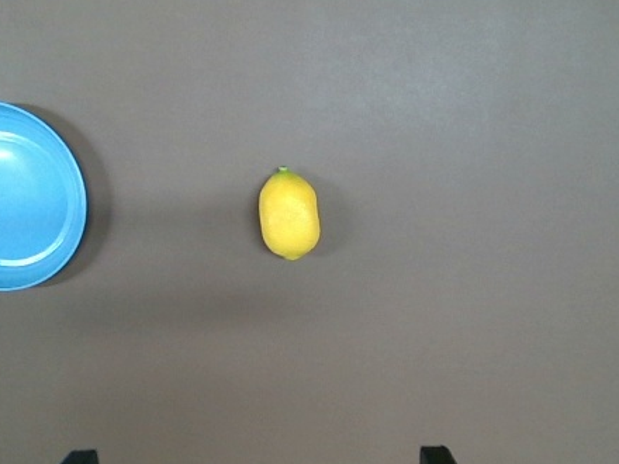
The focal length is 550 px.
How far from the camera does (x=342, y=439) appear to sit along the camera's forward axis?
62.8 centimetres

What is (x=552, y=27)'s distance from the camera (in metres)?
0.546

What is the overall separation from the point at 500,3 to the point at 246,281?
1.247 feet

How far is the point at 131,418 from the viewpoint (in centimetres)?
62.6

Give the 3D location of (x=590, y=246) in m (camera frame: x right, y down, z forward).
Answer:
(0.299, 0.016, 0.584)

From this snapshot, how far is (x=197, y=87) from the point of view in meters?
0.559

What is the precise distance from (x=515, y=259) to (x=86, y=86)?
48.5cm

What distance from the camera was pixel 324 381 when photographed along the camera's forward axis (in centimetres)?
61.5

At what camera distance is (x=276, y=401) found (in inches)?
24.41

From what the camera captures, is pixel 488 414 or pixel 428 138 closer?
pixel 428 138

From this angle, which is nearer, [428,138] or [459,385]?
[428,138]

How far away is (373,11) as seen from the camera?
1.787ft

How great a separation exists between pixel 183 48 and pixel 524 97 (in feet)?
1.136

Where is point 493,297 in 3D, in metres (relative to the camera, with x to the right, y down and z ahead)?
(0.200, 0.072, 0.595)

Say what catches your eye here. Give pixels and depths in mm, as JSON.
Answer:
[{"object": "lemon", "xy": [289, 214], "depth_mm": 526}]

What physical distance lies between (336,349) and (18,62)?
1.482 ft

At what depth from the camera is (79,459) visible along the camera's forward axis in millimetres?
136
